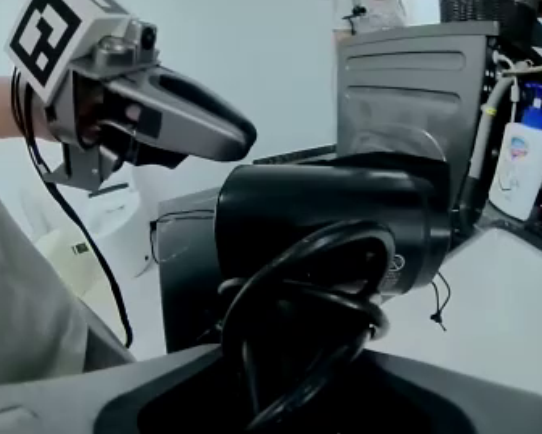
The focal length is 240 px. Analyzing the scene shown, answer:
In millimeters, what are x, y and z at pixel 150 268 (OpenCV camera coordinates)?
(-823, 346, 1563)

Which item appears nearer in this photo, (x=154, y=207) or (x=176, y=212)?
(x=176, y=212)

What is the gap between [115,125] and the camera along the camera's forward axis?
15.4 centimetres

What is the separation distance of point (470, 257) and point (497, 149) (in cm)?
42.1

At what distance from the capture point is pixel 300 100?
2057mm

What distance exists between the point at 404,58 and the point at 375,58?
0.349 ft

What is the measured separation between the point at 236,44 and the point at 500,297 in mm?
2110

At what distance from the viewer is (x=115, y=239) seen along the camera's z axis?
1351 millimetres

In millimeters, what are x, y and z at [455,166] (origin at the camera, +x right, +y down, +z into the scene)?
(436, -124, 486)

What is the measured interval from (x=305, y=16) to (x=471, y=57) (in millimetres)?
1925

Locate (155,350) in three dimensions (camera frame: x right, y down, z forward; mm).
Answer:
(-573, 648, 1047)

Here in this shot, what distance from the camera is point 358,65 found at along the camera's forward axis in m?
0.672

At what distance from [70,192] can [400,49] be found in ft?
6.732

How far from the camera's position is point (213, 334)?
0.157 meters

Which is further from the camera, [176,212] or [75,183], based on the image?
[176,212]

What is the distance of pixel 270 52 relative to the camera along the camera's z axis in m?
1.782

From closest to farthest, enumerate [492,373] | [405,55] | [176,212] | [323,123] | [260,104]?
[492,373] → [176,212] → [405,55] → [260,104] → [323,123]

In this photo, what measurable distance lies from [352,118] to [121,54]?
2.534 ft

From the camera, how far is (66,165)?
0.566 feet

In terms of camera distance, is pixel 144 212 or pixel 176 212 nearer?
pixel 176 212

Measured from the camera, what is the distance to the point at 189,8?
1.430 meters

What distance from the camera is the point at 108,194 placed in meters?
1.598

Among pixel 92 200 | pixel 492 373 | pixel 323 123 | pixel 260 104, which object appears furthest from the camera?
pixel 323 123
